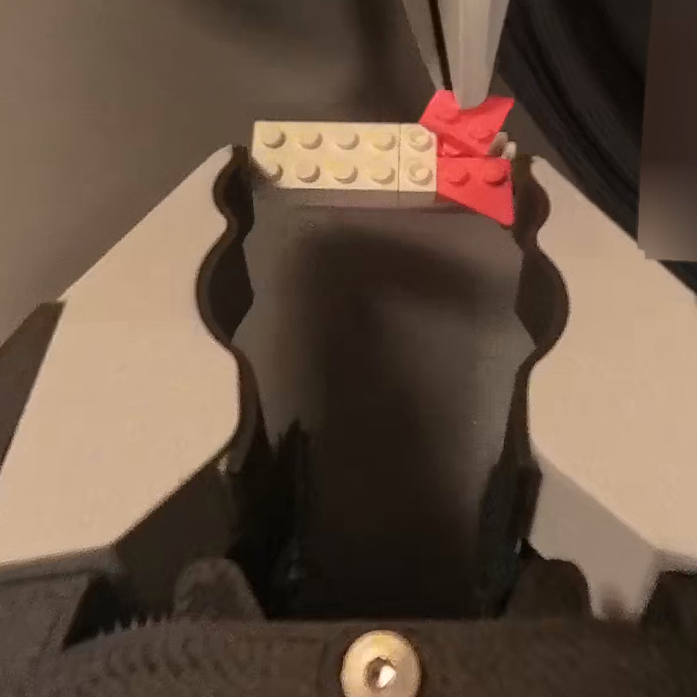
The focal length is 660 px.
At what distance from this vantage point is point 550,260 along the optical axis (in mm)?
98

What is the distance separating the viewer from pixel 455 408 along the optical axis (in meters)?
0.178

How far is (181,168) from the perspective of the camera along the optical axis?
0.165m

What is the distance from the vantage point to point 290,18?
0.196 meters

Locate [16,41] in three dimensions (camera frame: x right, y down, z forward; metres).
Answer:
(-0.081, -0.077, 0.157)

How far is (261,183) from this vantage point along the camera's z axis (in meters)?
0.137

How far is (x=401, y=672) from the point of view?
0.189ft

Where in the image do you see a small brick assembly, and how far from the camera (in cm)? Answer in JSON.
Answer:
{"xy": [340, 159], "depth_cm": 13.6}

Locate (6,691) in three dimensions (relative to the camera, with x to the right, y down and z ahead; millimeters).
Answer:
(-27, 26, 60)

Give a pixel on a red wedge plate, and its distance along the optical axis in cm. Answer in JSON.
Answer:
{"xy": [476, 190], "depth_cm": 13.4}

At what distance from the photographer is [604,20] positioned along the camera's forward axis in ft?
0.800

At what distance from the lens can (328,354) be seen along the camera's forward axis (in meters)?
0.167
